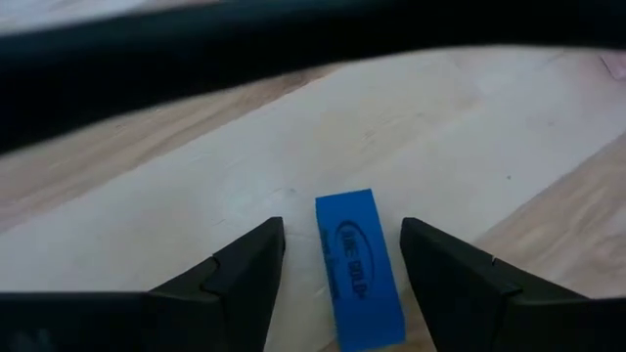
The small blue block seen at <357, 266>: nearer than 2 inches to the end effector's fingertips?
yes
